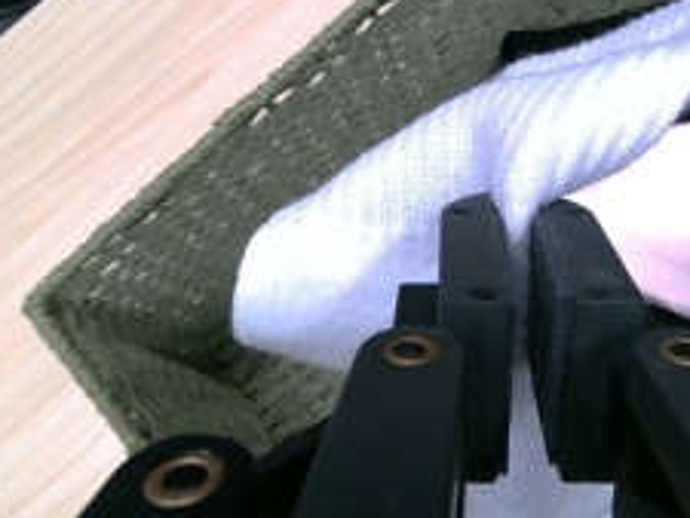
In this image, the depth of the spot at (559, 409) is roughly 0.08 meters.
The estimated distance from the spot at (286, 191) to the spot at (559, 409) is 0.24 meters.
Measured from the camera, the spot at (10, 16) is 1.29 meters away.
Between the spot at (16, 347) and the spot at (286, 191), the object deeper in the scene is the spot at (16, 347).
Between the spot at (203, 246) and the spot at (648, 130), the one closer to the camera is the spot at (648, 130).
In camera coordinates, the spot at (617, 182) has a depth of 0.30 meters.
